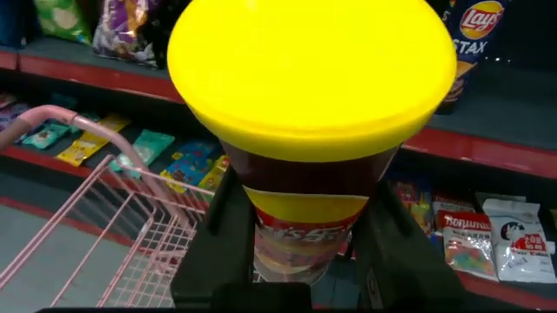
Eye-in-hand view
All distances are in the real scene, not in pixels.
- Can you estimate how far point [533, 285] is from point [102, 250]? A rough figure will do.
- I'd say 1.62 metres.
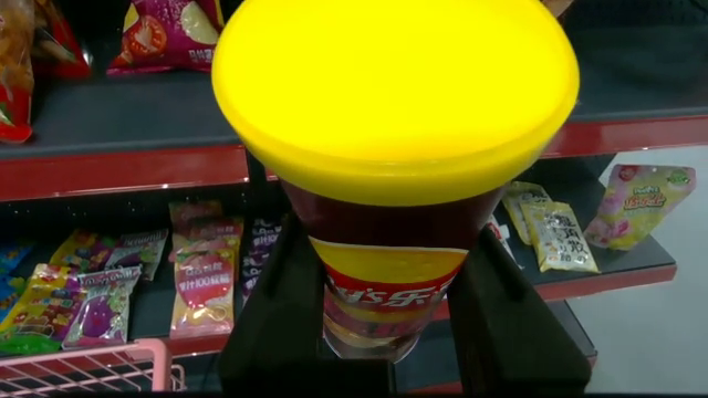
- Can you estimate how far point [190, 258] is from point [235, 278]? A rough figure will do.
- I'd say 0.10 metres.
